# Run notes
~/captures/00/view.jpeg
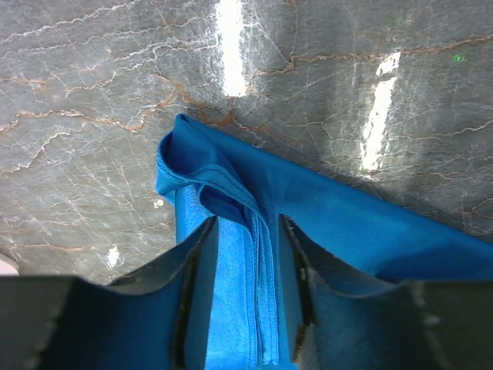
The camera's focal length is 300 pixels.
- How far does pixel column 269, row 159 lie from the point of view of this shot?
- About 0.147 metres
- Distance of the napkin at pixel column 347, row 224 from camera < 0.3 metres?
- Yes
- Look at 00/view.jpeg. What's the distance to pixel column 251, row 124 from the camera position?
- About 0.143 metres
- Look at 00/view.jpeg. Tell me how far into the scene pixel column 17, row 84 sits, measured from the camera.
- About 0.156 metres
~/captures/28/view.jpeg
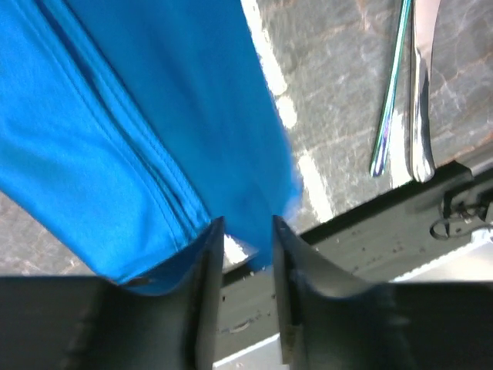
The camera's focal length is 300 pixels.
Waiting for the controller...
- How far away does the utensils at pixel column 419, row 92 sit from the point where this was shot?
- About 0.201 metres
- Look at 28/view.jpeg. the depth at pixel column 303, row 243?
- About 0.110 metres
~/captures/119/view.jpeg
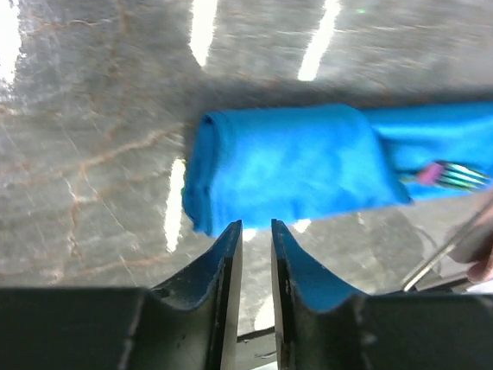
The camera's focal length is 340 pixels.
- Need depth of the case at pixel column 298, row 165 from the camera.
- About 0.173 metres
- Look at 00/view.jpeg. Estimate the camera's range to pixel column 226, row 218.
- About 0.156 metres
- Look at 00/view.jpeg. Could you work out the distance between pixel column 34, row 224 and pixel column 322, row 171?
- About 0.217 metres
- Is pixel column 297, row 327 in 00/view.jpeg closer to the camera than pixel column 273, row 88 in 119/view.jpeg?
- Yes
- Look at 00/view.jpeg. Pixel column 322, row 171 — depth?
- About 0.151 metres
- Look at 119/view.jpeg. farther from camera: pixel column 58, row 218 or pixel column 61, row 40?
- Pixel column 58, row 218
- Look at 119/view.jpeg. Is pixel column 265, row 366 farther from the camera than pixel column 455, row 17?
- Yes
